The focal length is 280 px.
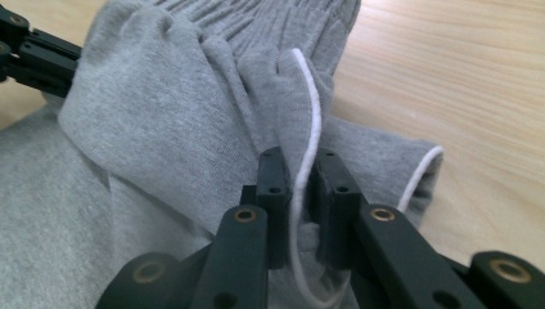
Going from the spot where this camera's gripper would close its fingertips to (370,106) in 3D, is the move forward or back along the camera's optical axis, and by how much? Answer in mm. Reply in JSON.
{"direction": "forward", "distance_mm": 40}

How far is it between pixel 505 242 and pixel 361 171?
0.203 ft

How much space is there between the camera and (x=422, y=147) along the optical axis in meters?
0.097

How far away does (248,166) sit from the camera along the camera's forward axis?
11.3cm

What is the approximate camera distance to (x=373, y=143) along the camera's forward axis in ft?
0.356

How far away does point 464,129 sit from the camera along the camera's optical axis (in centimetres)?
13.6

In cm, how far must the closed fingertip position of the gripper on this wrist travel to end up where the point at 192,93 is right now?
5.9

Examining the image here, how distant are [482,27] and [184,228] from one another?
0.215 m

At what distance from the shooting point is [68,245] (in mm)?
119

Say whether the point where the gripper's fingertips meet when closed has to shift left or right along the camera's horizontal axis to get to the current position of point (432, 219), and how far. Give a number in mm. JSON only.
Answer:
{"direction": "right", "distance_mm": 53}

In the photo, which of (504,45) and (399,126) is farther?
(504,45)

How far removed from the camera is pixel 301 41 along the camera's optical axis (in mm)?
154

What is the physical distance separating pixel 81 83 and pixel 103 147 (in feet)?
0.159

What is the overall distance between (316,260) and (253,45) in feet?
0.411

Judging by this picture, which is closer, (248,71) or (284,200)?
(284,200)

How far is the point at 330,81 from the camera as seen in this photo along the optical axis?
0.138 metres

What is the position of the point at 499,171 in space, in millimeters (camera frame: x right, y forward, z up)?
(99, 121, -8)

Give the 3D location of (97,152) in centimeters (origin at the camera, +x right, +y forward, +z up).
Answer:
(-7.6, 12.0, 0.1)

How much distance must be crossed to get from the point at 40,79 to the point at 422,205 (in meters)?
0.196

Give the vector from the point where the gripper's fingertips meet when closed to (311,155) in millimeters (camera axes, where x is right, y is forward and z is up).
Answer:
(5, -18, 6)

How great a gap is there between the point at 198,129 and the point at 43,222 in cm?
9.1

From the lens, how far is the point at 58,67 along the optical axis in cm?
14.7

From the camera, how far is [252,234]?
2.47 inches

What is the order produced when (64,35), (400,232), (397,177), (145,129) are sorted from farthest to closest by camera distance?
(64,35) → (145,129) → (397,177) → (400,232)

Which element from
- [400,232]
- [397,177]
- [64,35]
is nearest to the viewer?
[400,232]

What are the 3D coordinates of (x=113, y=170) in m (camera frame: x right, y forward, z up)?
(-0.067, 0.118, -0.007)
